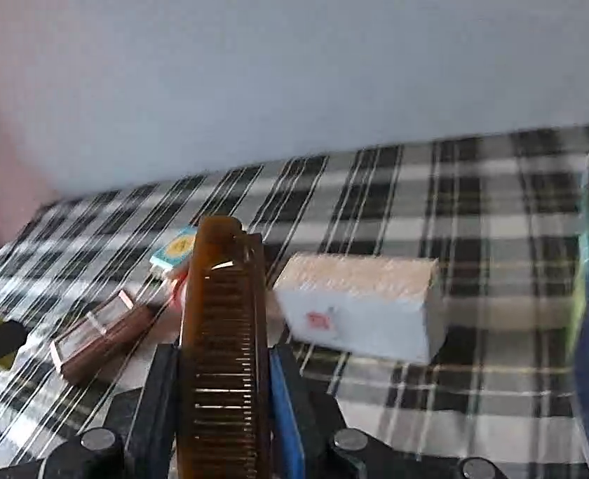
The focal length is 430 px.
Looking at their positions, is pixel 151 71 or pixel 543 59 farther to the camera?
pixel 151 71

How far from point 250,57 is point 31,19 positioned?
0.929 feet

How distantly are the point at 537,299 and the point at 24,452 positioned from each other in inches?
12.21

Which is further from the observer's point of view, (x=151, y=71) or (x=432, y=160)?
(x=151, y=71)

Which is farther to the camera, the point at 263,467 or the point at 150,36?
the point at 150,36

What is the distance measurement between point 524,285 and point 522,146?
5.88 inches

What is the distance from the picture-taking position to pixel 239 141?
424 millimetres

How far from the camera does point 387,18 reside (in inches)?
12.10

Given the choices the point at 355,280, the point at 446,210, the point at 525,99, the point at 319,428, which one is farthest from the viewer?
the point at 525,99

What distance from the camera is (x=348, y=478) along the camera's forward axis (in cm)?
7.3

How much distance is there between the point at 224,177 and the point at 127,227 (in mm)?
114

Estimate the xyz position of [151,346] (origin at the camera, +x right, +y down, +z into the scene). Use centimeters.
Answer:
(-9.0, 6.8, 25.8)

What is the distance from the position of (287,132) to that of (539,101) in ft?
0.772

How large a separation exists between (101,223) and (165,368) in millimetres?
396

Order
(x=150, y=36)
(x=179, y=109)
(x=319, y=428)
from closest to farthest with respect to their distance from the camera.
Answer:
(x=319, y=428), (x=150, y=36), (x=179, y=109)

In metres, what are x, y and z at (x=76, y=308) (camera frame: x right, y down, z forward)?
(-0.181, 0.058, 0.325)

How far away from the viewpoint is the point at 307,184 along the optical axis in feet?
1.199

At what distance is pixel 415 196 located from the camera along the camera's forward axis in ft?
0.991

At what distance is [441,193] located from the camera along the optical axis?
294mm

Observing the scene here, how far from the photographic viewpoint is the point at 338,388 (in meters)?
0.197

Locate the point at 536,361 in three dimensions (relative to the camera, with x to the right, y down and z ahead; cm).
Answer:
(11.4, 5.4, 17.0)

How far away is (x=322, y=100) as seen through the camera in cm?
37.1

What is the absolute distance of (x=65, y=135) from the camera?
1.625 feet
